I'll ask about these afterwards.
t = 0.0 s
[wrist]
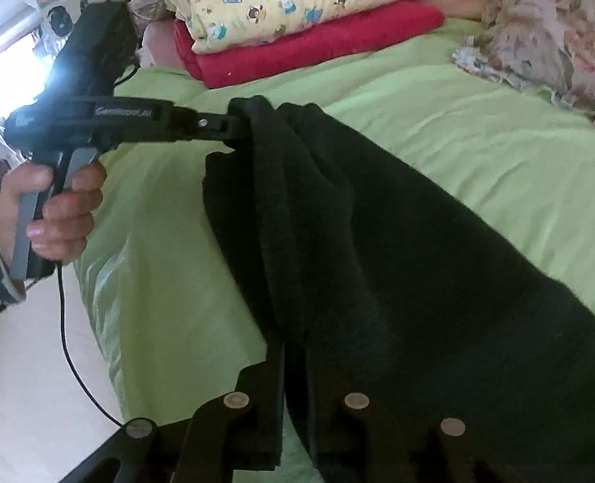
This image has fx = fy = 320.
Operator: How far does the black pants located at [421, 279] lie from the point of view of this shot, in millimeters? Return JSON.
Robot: {"result_mm": 143}
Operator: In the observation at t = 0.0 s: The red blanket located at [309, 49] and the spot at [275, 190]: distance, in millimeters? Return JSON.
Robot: {"result_mm": 367}
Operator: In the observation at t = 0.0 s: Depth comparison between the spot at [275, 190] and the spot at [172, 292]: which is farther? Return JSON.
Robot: {"result": "spot at [172, 292]"}
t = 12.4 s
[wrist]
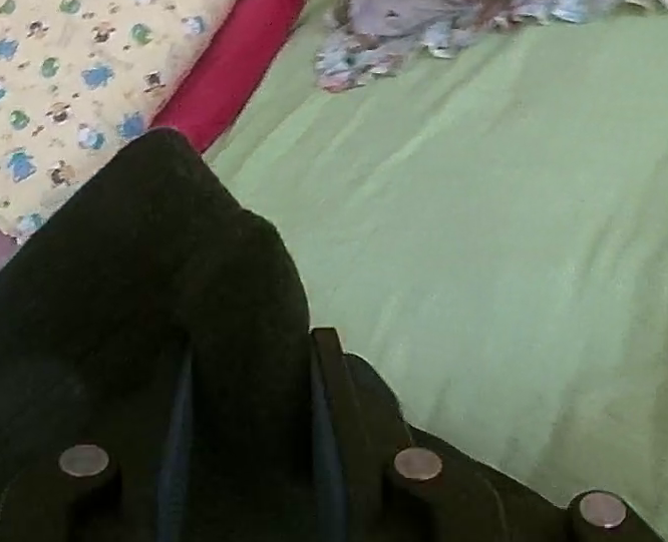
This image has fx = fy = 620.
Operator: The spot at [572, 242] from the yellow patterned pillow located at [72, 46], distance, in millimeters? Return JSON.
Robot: {"result_mm": 600}
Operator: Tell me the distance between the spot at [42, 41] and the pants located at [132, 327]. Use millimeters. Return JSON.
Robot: {"result_mm": 662}
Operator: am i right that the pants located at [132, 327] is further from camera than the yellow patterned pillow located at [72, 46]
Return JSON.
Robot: {"result": false}
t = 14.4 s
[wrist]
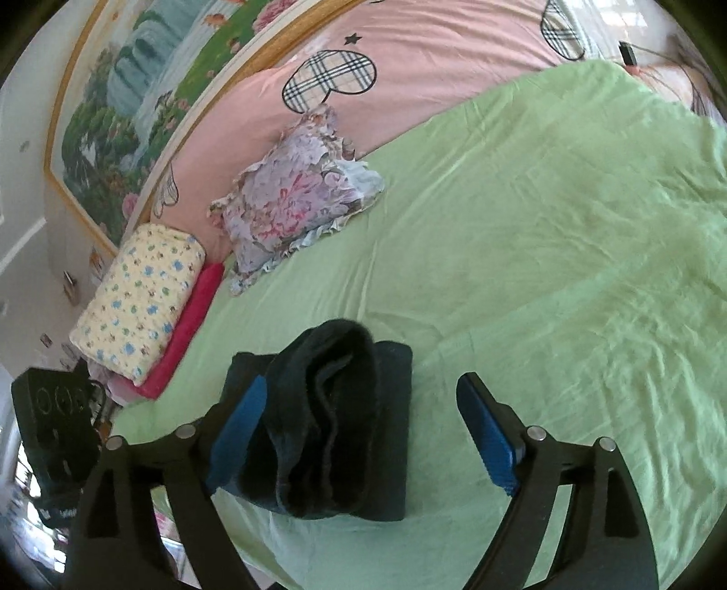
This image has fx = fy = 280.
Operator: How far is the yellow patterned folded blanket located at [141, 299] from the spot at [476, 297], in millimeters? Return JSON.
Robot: {"result_mm": 837}
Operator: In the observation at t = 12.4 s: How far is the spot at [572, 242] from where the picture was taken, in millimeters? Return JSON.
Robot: {"result_mm": 291}
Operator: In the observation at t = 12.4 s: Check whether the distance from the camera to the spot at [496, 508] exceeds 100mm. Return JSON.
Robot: {"result": false}
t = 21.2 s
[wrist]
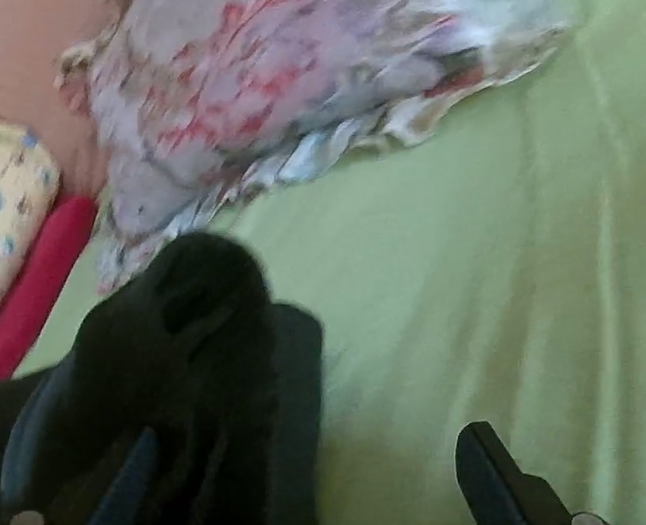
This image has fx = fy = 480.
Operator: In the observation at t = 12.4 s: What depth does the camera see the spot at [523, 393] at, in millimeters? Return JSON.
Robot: {"result_mm": 262}
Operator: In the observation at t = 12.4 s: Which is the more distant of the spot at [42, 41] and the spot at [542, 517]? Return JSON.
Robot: {"result": "spot at [42, 41]"}
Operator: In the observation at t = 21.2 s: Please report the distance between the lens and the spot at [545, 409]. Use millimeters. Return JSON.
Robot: {"result_mm": 116}
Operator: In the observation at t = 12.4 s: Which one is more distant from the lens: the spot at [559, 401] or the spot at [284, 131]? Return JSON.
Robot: {"result": "spot at [284, 131]"}
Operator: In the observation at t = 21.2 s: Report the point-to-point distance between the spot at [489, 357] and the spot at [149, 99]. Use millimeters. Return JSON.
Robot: {"result_mm": 327}
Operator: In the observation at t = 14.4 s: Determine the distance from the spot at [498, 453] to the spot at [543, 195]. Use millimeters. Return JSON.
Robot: {"result_mm": 260}
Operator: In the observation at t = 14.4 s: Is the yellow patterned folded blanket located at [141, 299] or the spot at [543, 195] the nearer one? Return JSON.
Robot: {"result": "spot at [543, 195]"}
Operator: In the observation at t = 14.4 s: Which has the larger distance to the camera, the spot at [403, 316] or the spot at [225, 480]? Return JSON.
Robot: {"result": "spot at [403, 316]"}
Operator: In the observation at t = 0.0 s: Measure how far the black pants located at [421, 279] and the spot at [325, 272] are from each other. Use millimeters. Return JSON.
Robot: {"result_mm": 48}
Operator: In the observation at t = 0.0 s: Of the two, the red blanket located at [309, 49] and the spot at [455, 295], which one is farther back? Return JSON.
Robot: {"result": "red blanket located at [309, 49]"}
